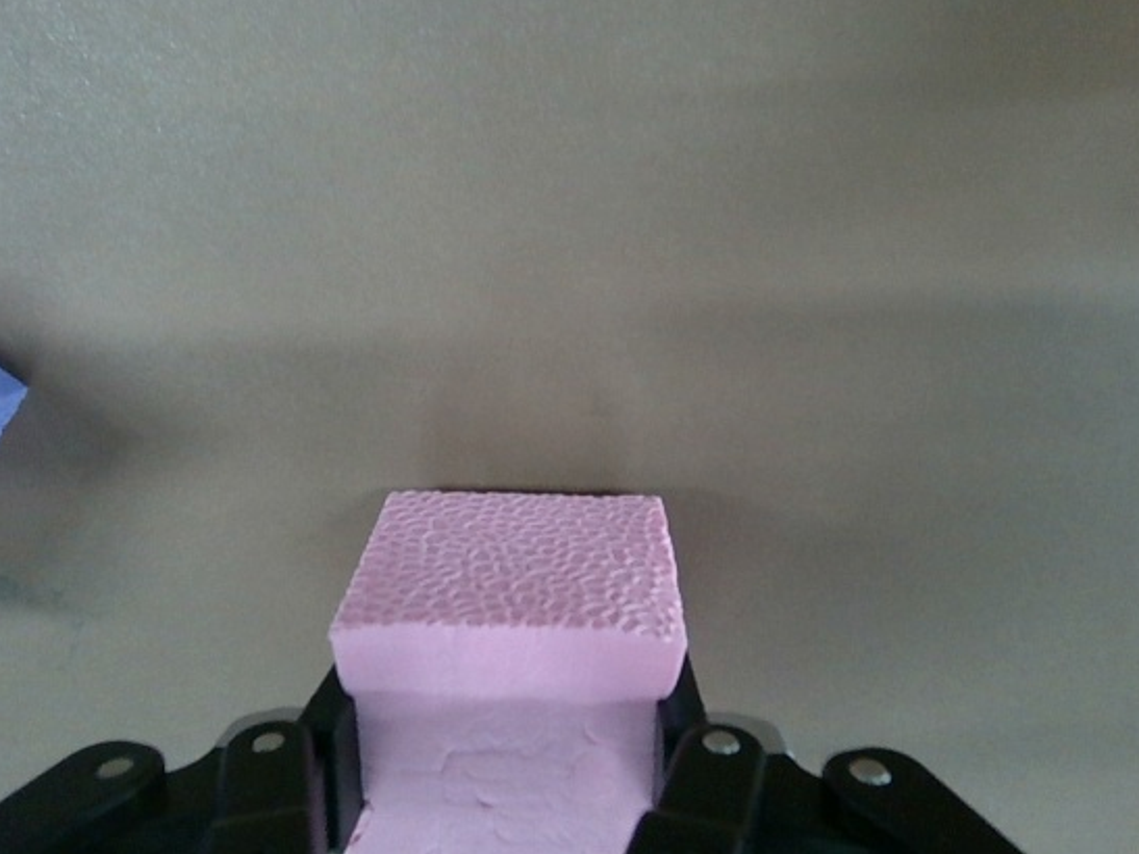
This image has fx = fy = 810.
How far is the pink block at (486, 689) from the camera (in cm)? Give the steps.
Physical size ≈ 5.3 cm
Edges: (348, 689), (671, 689)
Size in pixels = 671 - 348 = 323 px
Distance from the camera = focal length * physical size / size in pixels = 810 * 5.3 / 323 = 13.3 cm
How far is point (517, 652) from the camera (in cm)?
13.1
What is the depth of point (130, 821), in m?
0.102
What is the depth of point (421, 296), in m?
0.180
